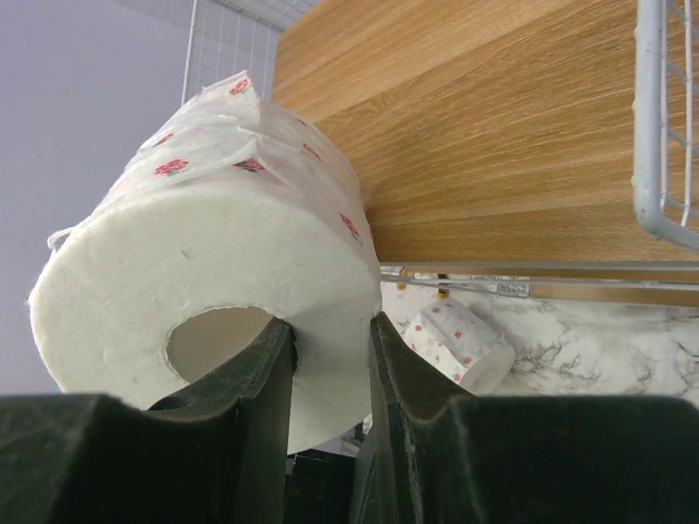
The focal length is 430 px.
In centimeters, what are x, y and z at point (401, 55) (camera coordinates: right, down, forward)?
(2.6, -11.2, 22.8)

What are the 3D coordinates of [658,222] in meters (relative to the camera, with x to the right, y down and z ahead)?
(0.051, -0.007, 0.070)

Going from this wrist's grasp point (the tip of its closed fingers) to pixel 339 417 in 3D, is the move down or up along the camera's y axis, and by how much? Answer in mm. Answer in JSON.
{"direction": "down", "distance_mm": 36}

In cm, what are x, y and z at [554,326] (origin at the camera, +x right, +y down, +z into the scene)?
(26.8, 8.3, 56.7)

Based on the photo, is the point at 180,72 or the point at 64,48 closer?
the point at 64,48

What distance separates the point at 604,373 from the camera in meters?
0.51

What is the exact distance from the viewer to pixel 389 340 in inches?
4.36

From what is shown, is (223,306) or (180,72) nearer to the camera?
(223,306)

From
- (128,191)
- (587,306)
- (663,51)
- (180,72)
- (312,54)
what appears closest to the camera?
(663,51)

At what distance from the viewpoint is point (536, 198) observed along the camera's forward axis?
0.514ft

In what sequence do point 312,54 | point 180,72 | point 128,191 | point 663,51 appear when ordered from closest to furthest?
point 663,51, point 128,191, point 312,54, point 180,72

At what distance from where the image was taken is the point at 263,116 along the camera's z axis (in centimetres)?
14.6

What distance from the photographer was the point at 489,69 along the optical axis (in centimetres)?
18.0

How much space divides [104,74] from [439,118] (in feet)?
2.19

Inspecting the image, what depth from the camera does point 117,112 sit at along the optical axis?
668mm

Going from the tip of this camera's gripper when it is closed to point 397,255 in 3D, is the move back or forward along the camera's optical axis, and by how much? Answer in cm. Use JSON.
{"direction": "forward", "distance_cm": 6.5}

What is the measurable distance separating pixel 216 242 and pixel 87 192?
651 mm

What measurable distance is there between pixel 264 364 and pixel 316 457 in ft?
0.67

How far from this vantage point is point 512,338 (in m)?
0.61

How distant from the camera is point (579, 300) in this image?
538mm

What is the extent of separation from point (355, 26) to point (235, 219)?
0.695 feet

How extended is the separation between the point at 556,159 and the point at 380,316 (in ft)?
0.28

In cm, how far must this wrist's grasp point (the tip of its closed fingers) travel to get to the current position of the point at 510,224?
7.7

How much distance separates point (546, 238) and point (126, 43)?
765 mm

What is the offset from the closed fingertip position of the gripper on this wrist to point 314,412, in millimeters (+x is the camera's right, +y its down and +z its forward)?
(-8, 33, 3)

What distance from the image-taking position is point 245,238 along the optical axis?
0.11m
